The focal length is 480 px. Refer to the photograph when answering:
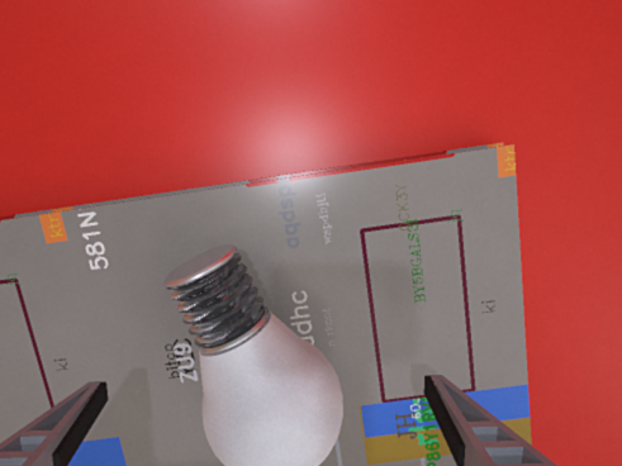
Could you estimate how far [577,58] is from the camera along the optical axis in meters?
0.170

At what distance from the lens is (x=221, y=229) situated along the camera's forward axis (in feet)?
0.572

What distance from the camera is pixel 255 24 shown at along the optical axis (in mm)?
165

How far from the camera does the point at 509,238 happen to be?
0.581ft

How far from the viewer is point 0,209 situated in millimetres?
181

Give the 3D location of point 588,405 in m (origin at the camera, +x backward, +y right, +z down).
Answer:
(-0.207, 0.115, 0.071)

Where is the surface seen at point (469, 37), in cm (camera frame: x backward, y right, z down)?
(-16.8, 5.6, -6.9)

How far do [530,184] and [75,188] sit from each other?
0.562 ft

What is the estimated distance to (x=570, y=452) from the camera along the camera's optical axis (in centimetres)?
21.3

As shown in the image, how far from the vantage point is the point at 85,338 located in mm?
185

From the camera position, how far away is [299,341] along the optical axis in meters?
0.161
